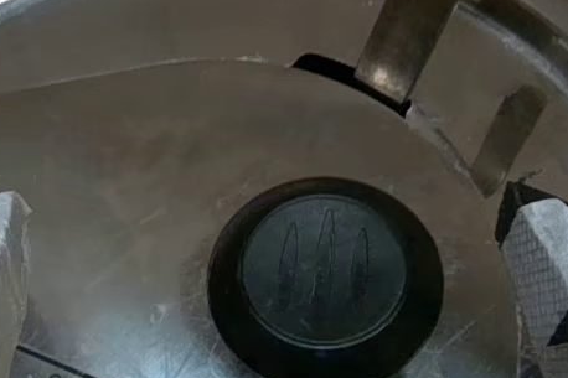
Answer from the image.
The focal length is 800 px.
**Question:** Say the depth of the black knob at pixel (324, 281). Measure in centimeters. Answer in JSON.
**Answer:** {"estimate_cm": 14.8}

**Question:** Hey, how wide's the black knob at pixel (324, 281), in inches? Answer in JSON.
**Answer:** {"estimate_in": 1.7}

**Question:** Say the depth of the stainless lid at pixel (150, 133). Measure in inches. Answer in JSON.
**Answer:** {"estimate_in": 6.8}

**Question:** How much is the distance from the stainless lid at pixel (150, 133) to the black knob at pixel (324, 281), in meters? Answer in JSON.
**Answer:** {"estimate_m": 0.052}

